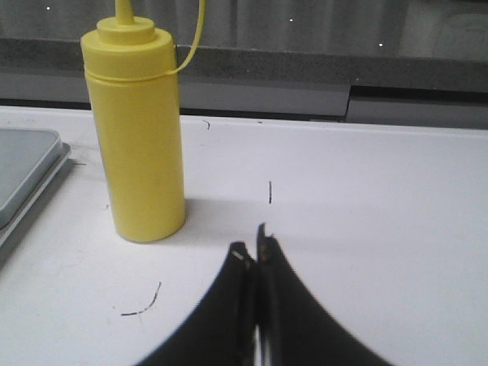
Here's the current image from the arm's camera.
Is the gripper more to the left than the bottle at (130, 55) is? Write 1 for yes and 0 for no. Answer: 0
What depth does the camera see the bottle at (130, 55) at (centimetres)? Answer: 25.6 centimeters
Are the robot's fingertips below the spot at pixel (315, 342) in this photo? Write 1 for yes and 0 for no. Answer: 0
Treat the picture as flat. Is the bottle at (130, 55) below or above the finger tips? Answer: above
